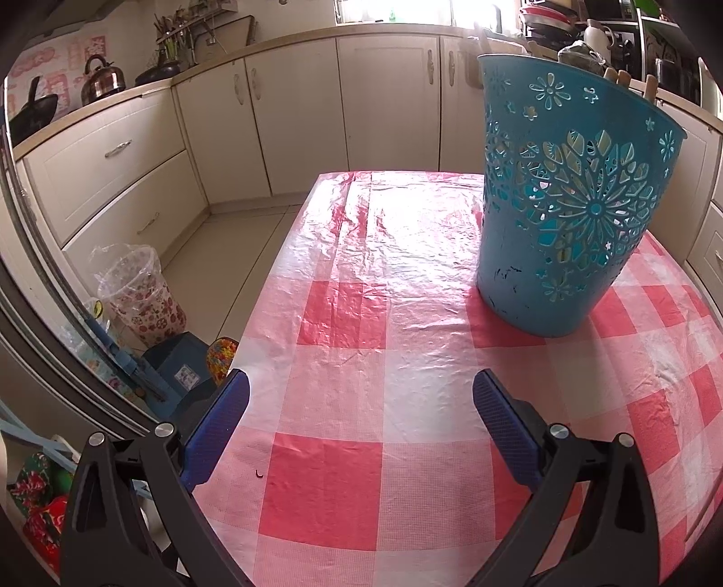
Could you figure out which of pixel 382,458 and pixel 326,108 is farther away?
=> pixel 326,108
Can you tell me whether pixel 453,120 or pixel 536,147 is closer to the camera?
=> pixel 536,147
How do pixel 281,407 and pixel 265,510 compare, which is closer to the camera?
=> pixel 265,510
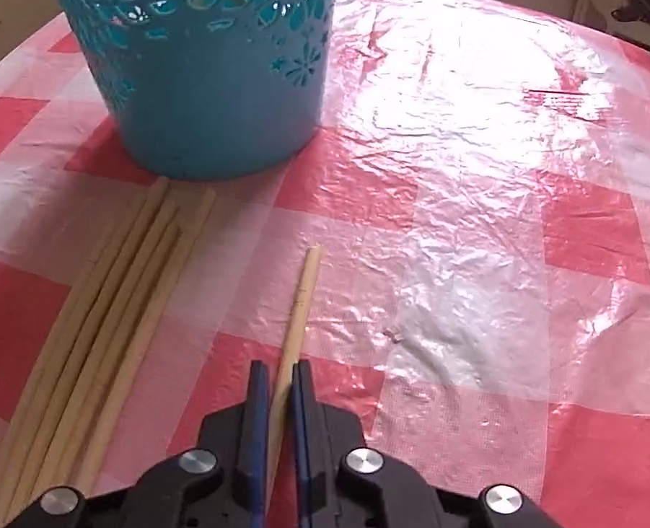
Could you figure out which of pixel 538,353 and pixel 293,191 is farther away?
=> pixel 293,191
Can you tell me whether pixel 631,345 or pixel 523,226 is closer to the camera?
=> pixel 631,345
How do pixel 161,187 and pixel 332,425 compare, which is closer to the camera?
=> pixel 332,425
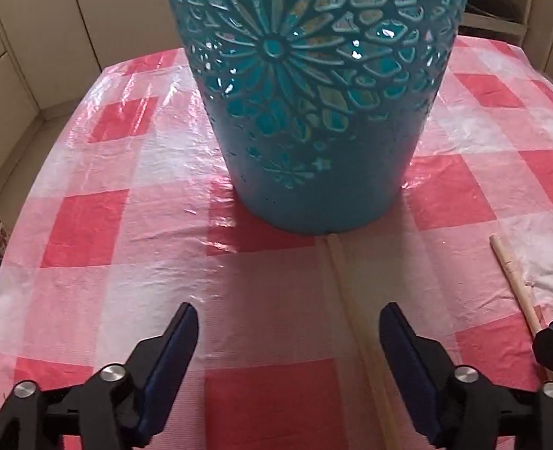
Could you figure out which of pixel 269,389 and pixel 264,196 is farther away?
=> pixel 264,196
Can you tell me whether pixel 524,96 or pixel 277,146 is closer to the camera?
=> pixel 277,146
How do pixel 304,162 and pixel 174,56 compare, which is closer to the camera?
=> pixel 304,162
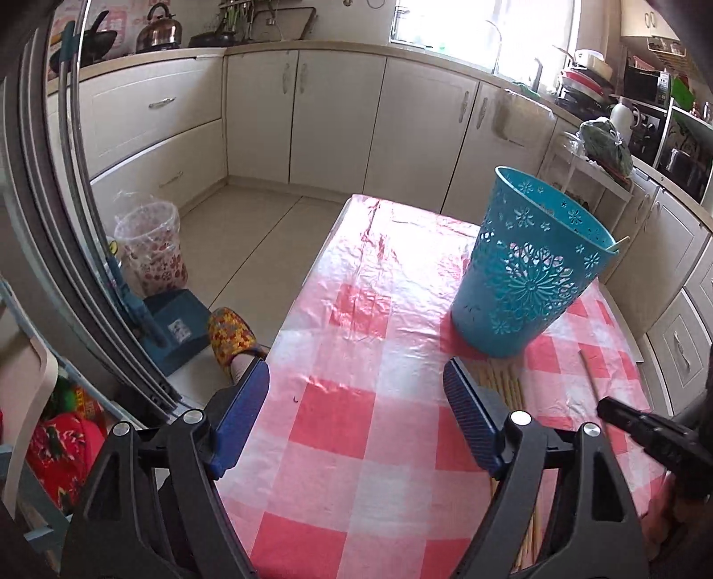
Could you figure out which of pixel 379,349 and pixel 481,170 is farther away?
=> pixel 481,170
Can you tell me whether pixel 370,384 or pixel 284,187 is closer to the camera?
=> pixel 370,384
How do pixel 480,198 and pixel 170,408 compare, which is closer to the camera?
=> pixel 170,408
